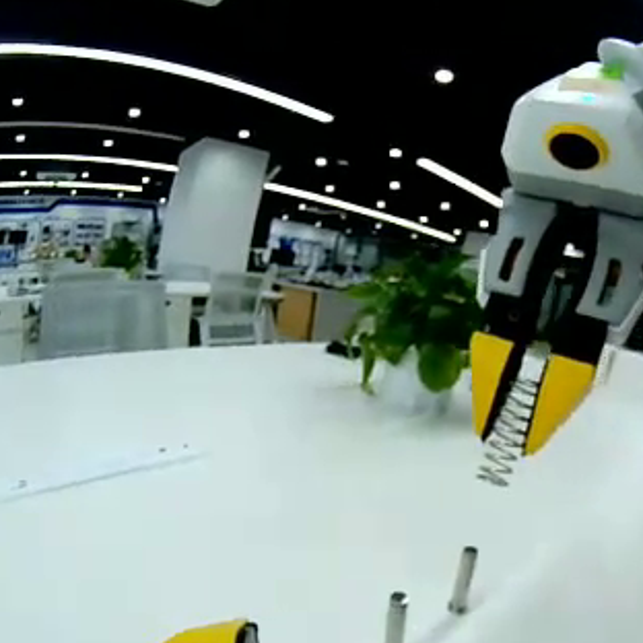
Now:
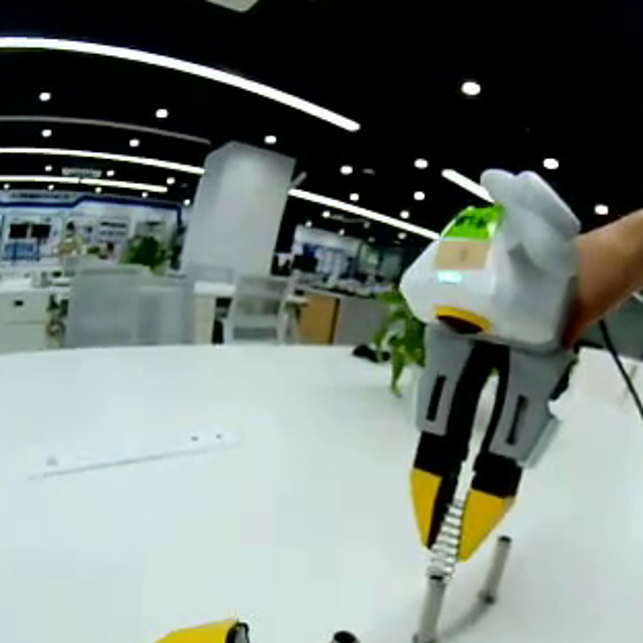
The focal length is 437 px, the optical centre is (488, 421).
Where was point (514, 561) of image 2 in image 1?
[483, 571]
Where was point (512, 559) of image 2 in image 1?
[480, 569]
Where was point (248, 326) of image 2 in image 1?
[225, 324]
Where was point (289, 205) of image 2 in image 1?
[264, 199]
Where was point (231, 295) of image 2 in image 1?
[207, 294]
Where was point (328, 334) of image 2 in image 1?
[306, 329]
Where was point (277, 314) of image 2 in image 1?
[253, 311]
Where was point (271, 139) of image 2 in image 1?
[244, 133]
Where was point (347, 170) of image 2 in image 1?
[321, 161]
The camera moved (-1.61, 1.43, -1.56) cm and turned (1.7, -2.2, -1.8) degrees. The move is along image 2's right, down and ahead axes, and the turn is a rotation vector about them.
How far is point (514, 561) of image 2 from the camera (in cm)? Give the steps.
Match in image 1: (483, 571)
Lens distortion: too large to triangulate
Depth ≈ 40.3 cm
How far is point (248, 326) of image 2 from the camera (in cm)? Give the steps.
Match in image 1: (225, 324)
Lens distortion: too large to triangulate
Depth ≈ 273.1 cm
